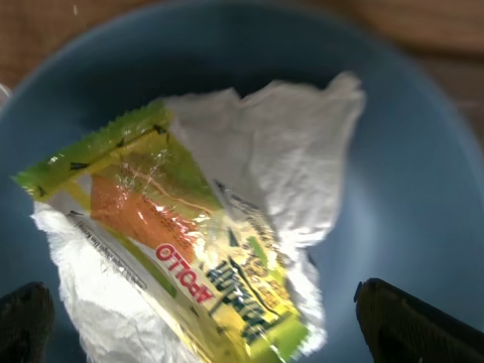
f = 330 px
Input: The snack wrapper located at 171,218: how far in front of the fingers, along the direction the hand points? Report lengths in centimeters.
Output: 3.6 centimeters
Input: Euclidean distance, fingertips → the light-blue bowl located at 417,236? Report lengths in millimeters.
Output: 103 millimeters
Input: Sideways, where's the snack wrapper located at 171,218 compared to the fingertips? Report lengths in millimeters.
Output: left by 11 millimeters
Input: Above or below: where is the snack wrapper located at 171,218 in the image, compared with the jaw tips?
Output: above
